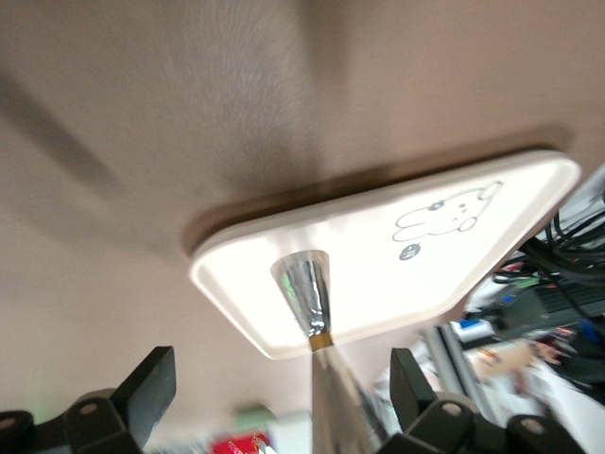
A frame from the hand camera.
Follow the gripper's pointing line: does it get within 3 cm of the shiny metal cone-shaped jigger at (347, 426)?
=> No
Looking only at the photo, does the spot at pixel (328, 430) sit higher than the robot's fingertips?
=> No
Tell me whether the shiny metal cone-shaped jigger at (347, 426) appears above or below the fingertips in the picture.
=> Below
